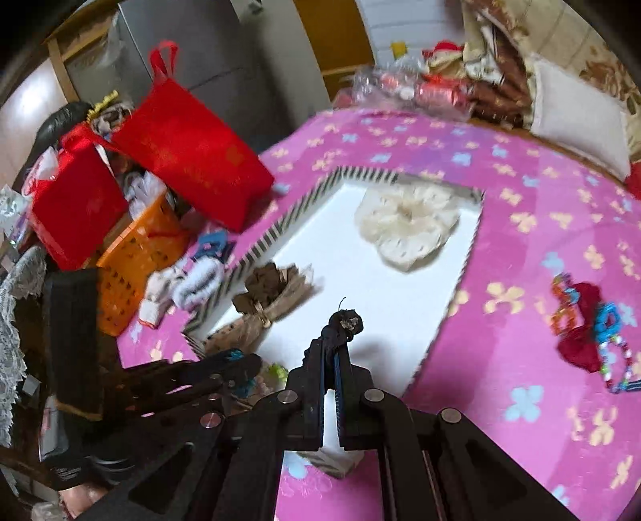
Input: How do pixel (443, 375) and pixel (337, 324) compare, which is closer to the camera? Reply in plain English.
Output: Comparing how far pixel (443, 375) and pixel (337, 324) are from the camera, the nearer is pixel (337, 324).
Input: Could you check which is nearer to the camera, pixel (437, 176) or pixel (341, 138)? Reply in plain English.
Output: Of the two, pixel (437, 176) and pixel (341, 138), the one nearest the camera is pixel (437, 176).
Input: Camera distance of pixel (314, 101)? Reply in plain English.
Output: Seen from the camera, pixel (314, 101) lies at a depth of 1209 millimetres.
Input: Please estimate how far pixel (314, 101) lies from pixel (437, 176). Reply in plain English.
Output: The vector from pixel (314, 101) to pixel (437, 176) has a length of 1302 millimetres.
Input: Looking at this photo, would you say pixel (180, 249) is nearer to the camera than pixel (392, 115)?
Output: yes
